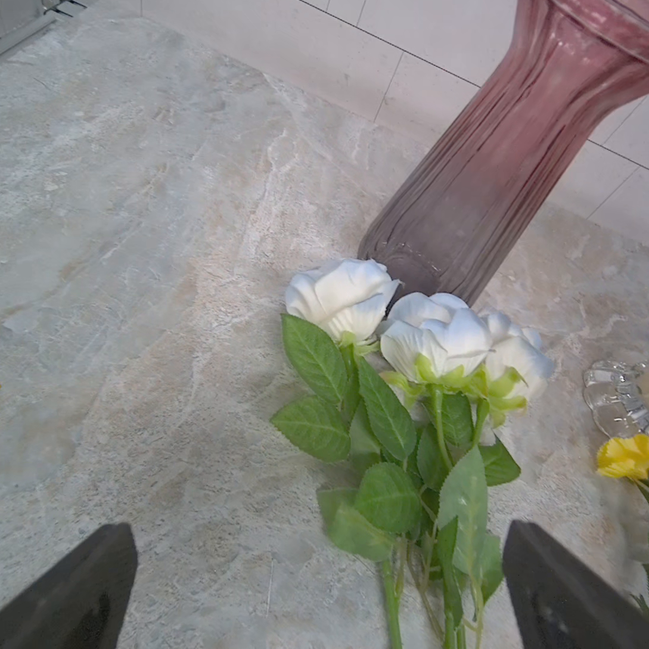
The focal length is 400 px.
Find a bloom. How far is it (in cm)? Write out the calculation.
Location: (339, 295)
Opposite edges: (299, 273), (383, 315)
Span in the image = √((383 - 299)² + (315 - 273)²) = 94 px
True span ≈ 6.0 cm
Distance from the camera = focal length · true span / span in the image = 400 · 6.0 / 94 = 25.5 cm
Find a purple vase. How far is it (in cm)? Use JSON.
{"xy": [601, 44], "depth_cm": 18.4}
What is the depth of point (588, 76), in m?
0.194
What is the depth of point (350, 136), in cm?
44.6
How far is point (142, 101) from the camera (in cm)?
37.0
